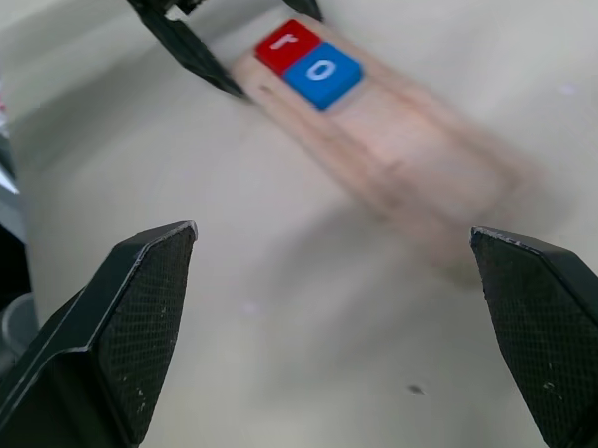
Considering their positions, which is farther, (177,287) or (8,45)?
(8,45)

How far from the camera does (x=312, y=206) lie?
192 mm

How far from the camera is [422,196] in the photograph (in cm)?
17.7

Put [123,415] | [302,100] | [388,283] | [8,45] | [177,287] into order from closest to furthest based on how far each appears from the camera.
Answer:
[123,415] < [177,287] < [388,283] < [302,100] < [8,45]

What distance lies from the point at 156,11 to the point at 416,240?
0.205 m

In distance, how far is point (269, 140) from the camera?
0.719 feet

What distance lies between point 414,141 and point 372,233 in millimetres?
54

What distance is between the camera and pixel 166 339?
3.20 inches

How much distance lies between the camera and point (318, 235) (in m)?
0.184

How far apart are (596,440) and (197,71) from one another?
24.4cm

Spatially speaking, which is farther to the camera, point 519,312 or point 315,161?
point 315,161

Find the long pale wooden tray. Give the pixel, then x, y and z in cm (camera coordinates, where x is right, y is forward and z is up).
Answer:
(383,129), at (4.3, 20.1, 4.8)

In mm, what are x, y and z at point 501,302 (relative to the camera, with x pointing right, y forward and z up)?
(45, 88, -18)

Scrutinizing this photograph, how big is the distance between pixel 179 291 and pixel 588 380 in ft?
0.259

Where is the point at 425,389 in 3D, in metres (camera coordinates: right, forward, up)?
(0.039, 0.123, -0.052)

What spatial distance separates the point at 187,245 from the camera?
98mm

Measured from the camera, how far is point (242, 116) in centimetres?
23.4

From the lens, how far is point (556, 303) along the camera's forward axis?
0.069 meters
